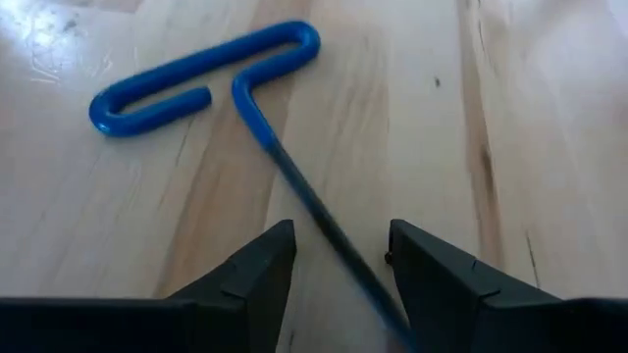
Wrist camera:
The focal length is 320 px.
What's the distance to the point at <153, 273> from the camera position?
4.0 in
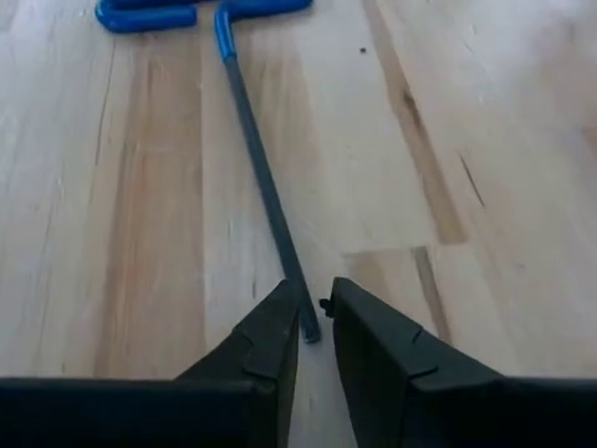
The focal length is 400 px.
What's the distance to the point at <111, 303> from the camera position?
4.6 in
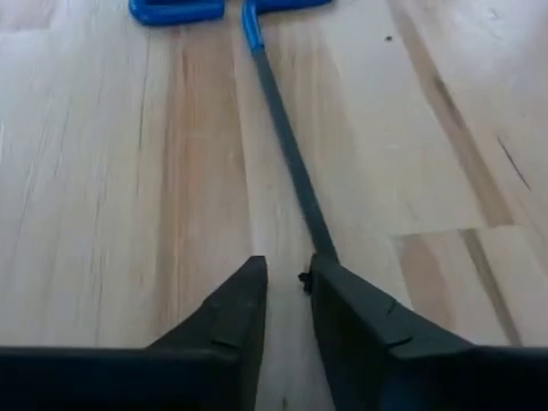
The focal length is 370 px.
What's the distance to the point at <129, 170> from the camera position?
5.1 in
